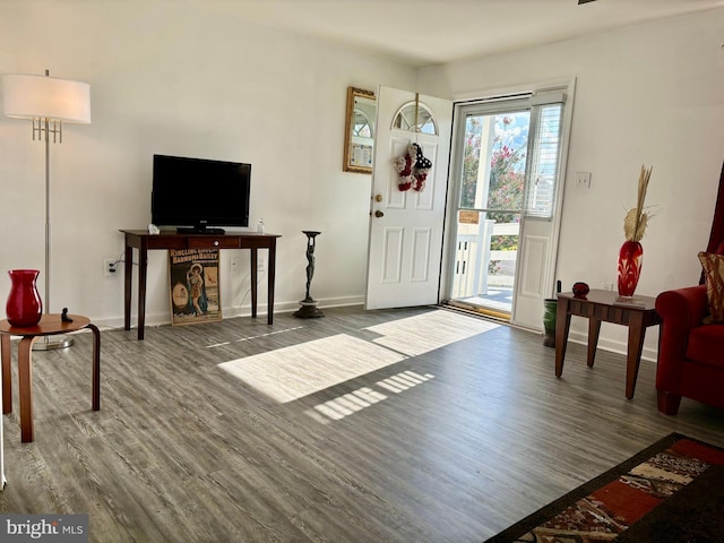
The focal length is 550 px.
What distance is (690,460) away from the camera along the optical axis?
2.52 meters

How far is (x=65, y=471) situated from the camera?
2.12m

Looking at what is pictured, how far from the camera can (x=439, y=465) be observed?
236 cm

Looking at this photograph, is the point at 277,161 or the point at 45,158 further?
the point at 277,161

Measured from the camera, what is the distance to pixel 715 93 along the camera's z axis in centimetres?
385

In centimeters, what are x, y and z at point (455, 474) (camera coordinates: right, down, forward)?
(39, 84, 229)

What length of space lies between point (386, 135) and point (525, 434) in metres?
3.30

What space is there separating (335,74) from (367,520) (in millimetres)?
4400

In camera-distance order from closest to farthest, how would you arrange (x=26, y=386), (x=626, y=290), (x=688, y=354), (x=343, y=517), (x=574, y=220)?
1. (x=343, y=517)
2. (x=26, y=386)
3. (x=688, y=354)
4. (x=626, y=290)
5. (x=574, y=220)

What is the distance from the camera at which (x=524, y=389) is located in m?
3.40

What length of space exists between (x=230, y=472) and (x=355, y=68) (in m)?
4.34

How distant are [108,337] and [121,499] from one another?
2.27 metres

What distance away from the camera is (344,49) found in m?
5.34

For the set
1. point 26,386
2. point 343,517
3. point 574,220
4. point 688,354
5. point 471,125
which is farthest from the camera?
point 471,125

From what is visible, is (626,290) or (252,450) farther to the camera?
(626,290)

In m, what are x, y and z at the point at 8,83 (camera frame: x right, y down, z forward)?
(-2.10, -1.12, 3.28)

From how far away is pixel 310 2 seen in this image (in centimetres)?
411

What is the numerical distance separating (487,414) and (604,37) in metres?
3.28

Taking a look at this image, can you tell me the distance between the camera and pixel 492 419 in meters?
2.90

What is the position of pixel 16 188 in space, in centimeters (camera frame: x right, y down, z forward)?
(-234, -56, 373)

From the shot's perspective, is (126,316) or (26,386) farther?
(126,316)

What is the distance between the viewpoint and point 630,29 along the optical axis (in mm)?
4270

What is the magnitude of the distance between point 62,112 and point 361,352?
249 cm
